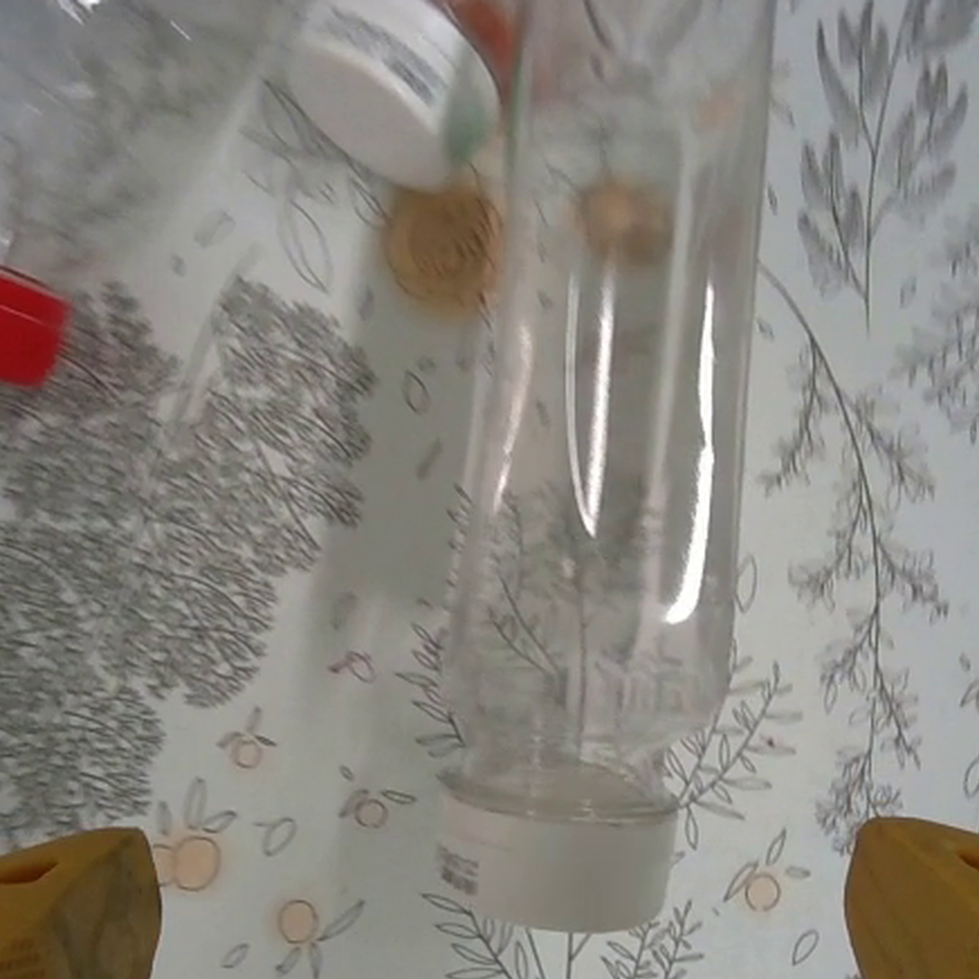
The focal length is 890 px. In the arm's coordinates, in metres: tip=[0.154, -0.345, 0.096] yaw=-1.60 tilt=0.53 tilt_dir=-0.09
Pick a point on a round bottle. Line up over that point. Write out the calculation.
Round bottle: pixel (591, 629)
Going straight down, the gripper lands at: (493, 785)
Error right in the image ≈ 0.021 m
Error up in the image ≈ 0.024 m
Image right, in the arm's axes = (cos(yaw), sin(yaw)) = (cos(-1.60), sin(-1.60)) = (-0.029, -1.000)
Image up, in the arm's axes = (-sin(yaw), cos(yaw)) = (1.000, -0.029)
Move = error right × image right + error up × image up = 0.021 × (-0.029, -1.000) + 0.024 × (1.000, -0.029) = (0.023, -0.022) m
New position = tip + move = (0.154, -0.345) + (0.023, -0.022) = (0.177, -0.367) m
Length of the move = √(0.023² + (-0.022)²) = 0.032 m
Already lined up (within 0.02 m)? 0.032 ≥ 0.02, so no
